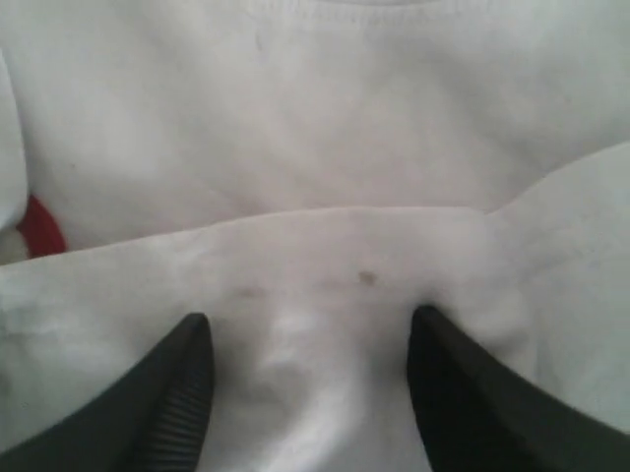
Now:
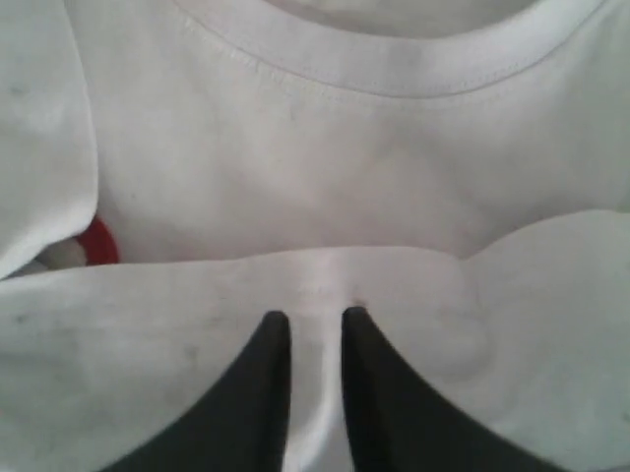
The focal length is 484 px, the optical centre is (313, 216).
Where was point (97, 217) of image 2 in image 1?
[34, 197]
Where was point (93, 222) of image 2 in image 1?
[29, 206]
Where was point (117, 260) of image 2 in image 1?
[64, 246]
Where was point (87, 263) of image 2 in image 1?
[29, 252]
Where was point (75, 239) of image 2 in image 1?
[11, 225]
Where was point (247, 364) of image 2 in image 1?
on the gripper
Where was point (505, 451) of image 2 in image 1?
on the gripper
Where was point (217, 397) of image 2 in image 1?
on the gripper
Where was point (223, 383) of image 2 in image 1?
on the gripper
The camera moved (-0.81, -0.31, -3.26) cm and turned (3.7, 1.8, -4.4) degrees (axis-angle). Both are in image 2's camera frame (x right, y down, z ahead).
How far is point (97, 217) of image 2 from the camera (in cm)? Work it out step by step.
Same point in image 1: (34, 197)
Lens distortion: small
Corrected for the turn = (34, 197) rotated by (-3.7, -1.8, 4.4) degrees = (15, 206)
Shift in x = 15 - 97 = -82 px
Pixels from centre = 15 - 313 = -298 px
Depth = (focal length * move right - pixels from centre * move ahead) / shift = (484 * (-0.81) - (-298) * (-3.26)) / (-82) = (-392.04 - 971.48) / (-82) = -1363.52 / (-82) = 16.6 cm
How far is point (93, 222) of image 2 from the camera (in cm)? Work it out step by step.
Same point in image 1: (29, 206)
Lens distortion: small
Corrected for the turn = (29, 206) rotated by (-3.7, -1.8, 4.4) degrees = (9, 215)
Shift in x = 9 - 93 = -84 px
Pixels from centre = 9 - 313 = -304 px
Depth = (focal length * move right - pixels from centre * move ahead) / shift = (484 * (-0.81) - (-304) * (-3.26)) / (-84) = (-392.04 - 991.04) / (-84) = -1383.08 / (-84) = 16.5 cm
